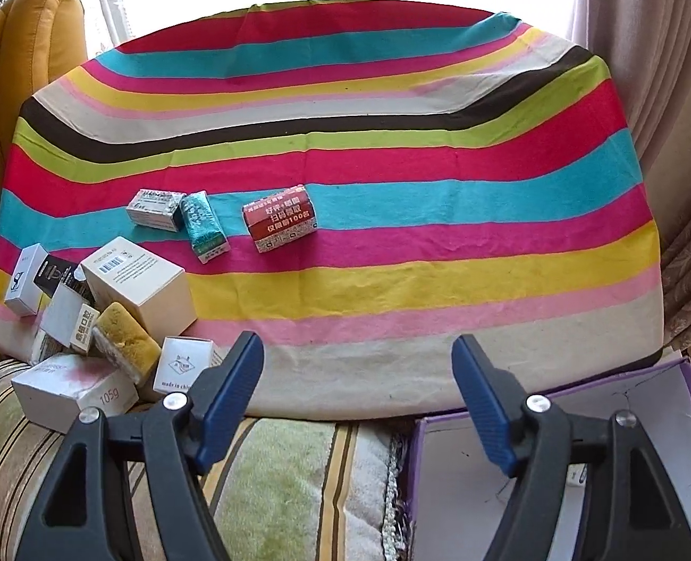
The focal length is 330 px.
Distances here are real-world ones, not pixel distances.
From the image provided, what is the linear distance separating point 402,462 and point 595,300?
222mm

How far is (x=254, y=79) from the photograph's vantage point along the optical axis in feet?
1.61

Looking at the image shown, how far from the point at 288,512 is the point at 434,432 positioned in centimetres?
11.0

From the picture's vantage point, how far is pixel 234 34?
45.1 centimetres

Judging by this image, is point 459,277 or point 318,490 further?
point 459,277

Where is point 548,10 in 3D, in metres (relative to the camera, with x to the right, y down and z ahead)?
(0.418, -0.545, 0.396)

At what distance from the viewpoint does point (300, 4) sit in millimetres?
428

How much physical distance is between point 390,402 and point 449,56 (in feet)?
1.80

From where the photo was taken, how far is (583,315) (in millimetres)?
233

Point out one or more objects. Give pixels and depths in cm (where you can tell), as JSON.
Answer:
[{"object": "striped cloth", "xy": [353, 259], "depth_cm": 27.8}, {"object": "purple box", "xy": [637, 402]}, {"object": "yellow sponge", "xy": [123, 338], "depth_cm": 17.5}, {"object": "red box", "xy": [278, 219], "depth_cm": 25.6}, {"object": "teal pack", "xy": [202, 224], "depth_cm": 27.1}, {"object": "big white box", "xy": [140, 285], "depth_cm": 20.2}]

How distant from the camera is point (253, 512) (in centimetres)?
12.7

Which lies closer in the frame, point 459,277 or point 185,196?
point 459,277

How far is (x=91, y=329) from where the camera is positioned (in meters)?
0.17

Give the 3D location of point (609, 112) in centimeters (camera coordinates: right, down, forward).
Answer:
(30.0, -18.3, 24.2)

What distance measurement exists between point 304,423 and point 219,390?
0.454ft

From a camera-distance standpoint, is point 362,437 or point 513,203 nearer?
point 362,437

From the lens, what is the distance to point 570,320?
232 mm

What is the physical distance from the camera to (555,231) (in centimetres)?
28.6
